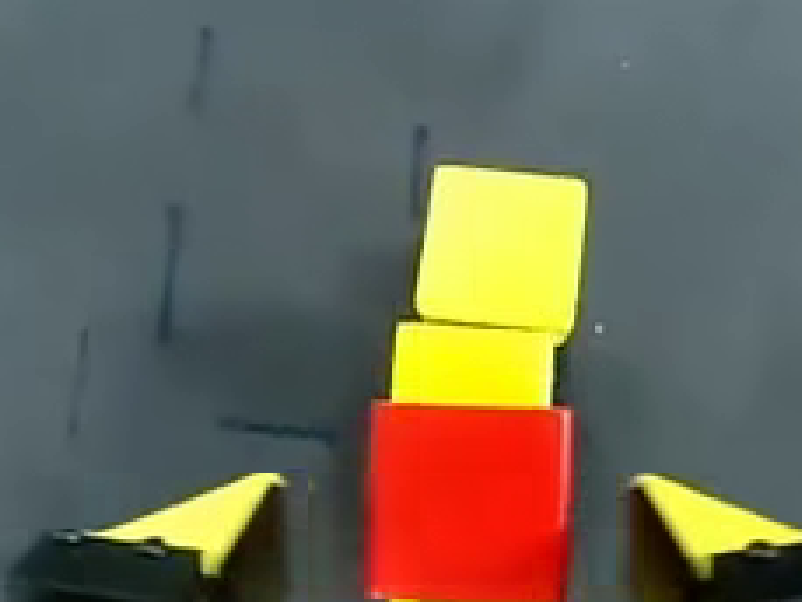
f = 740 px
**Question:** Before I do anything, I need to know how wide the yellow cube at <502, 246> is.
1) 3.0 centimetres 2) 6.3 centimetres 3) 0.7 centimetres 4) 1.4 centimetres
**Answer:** 1

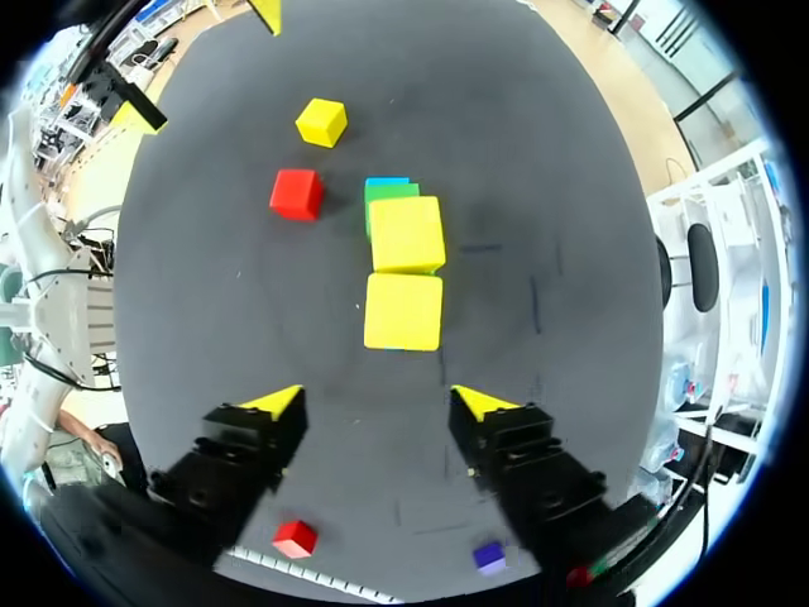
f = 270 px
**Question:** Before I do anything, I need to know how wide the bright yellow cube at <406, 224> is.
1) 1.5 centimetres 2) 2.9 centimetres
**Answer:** 2

